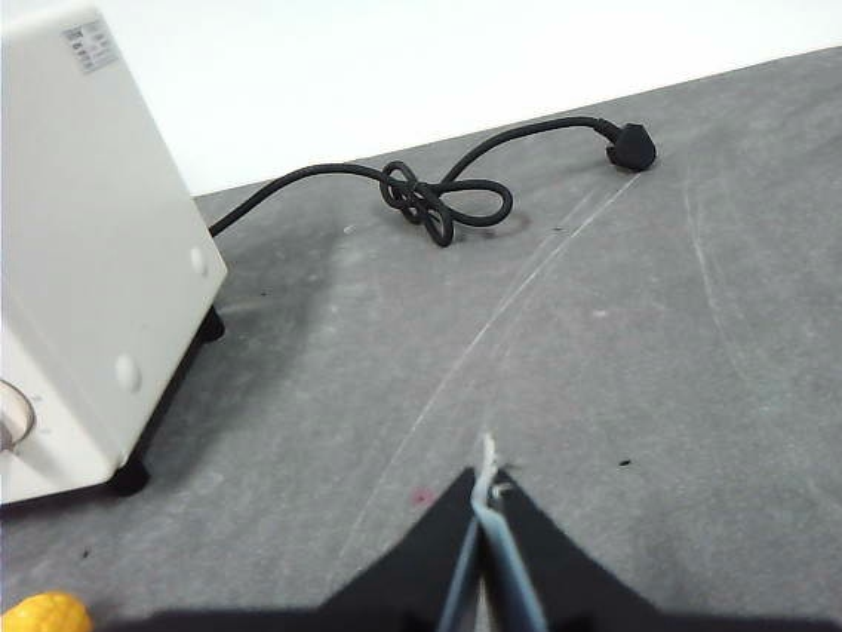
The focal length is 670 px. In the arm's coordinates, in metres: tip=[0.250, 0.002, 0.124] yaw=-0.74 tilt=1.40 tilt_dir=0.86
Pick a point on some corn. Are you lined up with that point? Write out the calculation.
Corn: at (45, 629)
Going straight down, the gripper lands: below the image
Offset right in the image ≈ -0.179 m
Offset up in the image ≈ 0.055 m
Image right, in the arm's axes = (cos(yaw), sin(yaw)) = (cos(-0.74), sin(-0.74)) = (0.738, -0.674)
Image up, in the arm's axes = (-sin(yaw), cos(yaw)) = (0.674, 0.738)
Move = offset right × image right + offset up × image up = -0.179 × (0.738, -0.674) + 0.055 × (0.674, 0.738) = (-0.095, 0.161) m
Goal = tip + move = (0.250, 0.002) + (-0.095, 0.161) = (0.155, 0.163) m
Distance to move = √((-0.095)² + 0.161²) = 0.187 m
Lined up (within 0.02 m)? 0.187 ≥ 0.02, so no
